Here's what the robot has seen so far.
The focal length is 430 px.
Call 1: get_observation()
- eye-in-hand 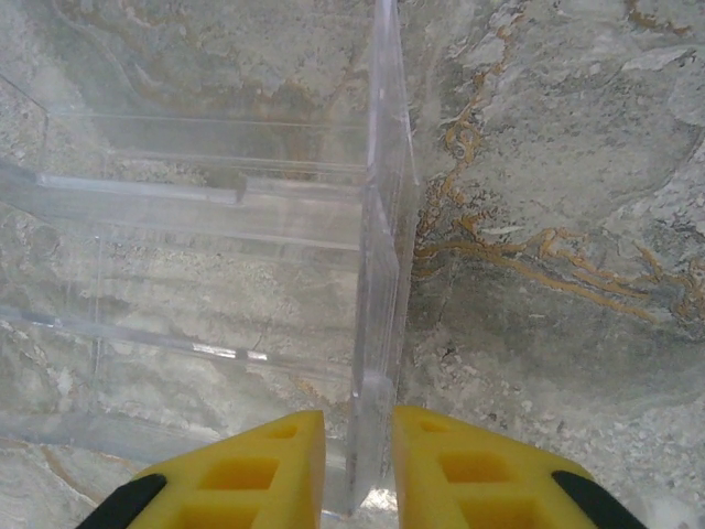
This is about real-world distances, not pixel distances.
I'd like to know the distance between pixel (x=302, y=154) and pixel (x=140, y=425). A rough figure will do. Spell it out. one hundred ten millimetres
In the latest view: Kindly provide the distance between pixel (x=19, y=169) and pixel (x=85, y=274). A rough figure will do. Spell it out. forty-seven millimetres
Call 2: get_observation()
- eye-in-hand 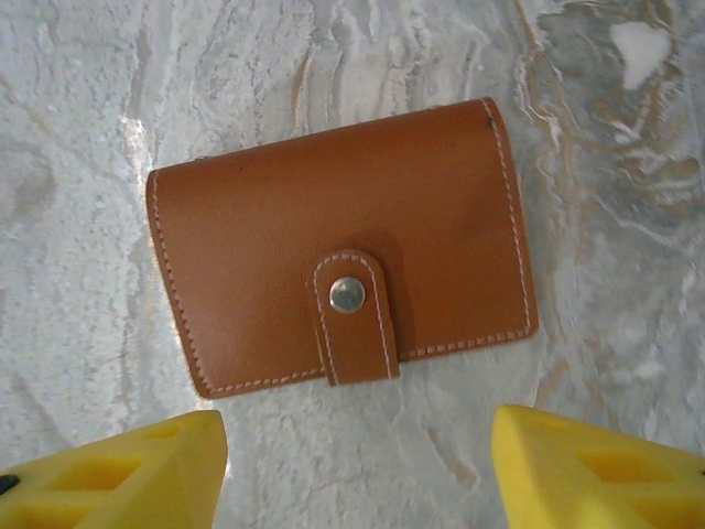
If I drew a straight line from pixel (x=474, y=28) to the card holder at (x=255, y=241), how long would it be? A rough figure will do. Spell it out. one hundred two millimetres
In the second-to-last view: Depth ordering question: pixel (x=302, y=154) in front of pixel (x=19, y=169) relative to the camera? yes
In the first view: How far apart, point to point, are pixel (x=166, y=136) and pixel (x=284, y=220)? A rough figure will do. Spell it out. fifty millimetres
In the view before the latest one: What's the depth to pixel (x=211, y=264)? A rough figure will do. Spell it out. one hundred forty-one millimetres
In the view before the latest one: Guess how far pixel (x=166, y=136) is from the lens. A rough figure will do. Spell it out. one hundred forty-two millimetres
